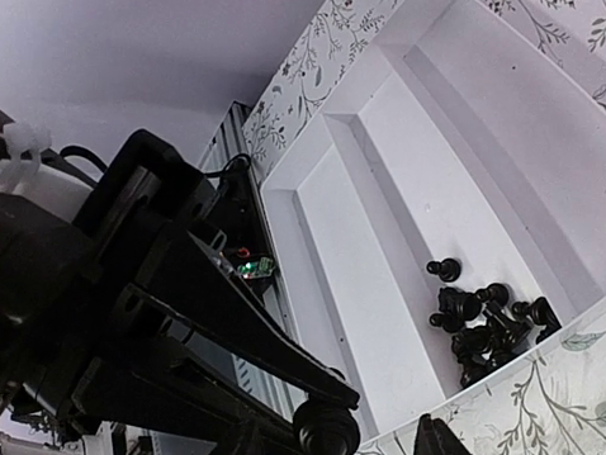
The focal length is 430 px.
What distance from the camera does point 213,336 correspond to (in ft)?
0.394

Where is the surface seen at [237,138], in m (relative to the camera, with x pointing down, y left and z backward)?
(-0.124, 0.092, -0.596)

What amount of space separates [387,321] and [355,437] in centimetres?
19.3

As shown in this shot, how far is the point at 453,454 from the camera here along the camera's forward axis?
73 millimetres

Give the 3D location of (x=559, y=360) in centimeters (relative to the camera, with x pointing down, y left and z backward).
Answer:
(7.3, -13.8, -19.8)

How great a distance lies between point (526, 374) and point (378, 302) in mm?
129

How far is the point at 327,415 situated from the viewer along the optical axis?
124mm

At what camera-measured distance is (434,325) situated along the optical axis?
24.7cm

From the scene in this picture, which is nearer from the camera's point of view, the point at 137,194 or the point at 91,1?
the point at 137,194

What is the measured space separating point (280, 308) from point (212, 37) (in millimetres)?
365

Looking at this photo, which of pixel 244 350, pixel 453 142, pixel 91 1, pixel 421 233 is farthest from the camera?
pixel 91 1

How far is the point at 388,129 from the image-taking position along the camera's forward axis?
343 millimetres

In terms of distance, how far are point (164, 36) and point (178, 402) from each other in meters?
0.526

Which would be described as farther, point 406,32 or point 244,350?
point 406,32

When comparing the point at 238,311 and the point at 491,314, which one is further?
the point at 491,314

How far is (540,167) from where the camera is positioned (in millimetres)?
227

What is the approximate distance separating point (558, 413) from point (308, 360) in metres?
0.162

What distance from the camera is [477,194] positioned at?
0.863ft

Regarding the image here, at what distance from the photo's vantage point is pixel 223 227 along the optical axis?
0.498 m

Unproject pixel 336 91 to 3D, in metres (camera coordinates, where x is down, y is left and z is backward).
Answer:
(-0.117, -0.028, -0.361)

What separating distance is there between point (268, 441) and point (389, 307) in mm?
201

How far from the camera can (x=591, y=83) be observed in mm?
205

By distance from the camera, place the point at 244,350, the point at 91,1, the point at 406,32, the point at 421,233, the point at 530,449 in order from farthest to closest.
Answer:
1. the point at 91,1
2. the point at 406,32
3. the point at 421,233
4. the point at 530,449
5. the point at 244,350
